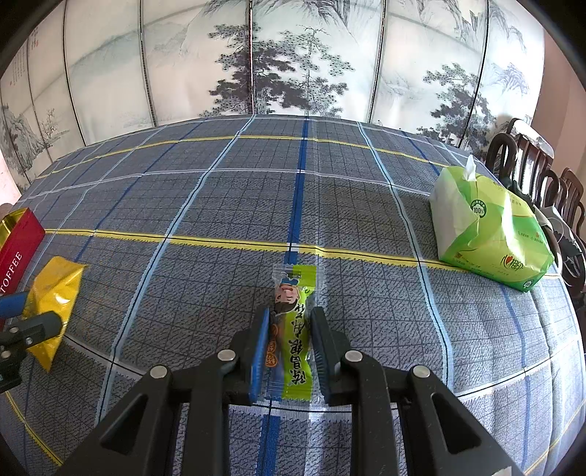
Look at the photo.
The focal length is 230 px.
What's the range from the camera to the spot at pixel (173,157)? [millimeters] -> 272 millimetres
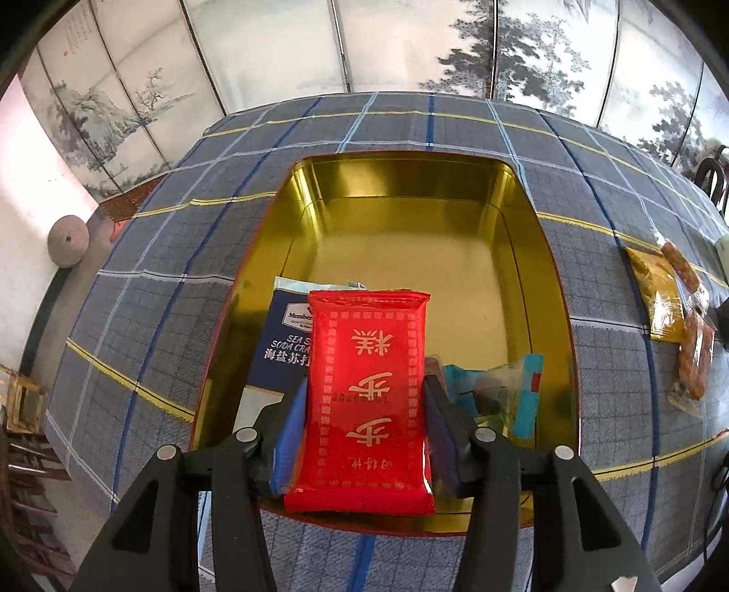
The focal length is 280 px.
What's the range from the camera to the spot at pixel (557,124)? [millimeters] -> 323 millimetres
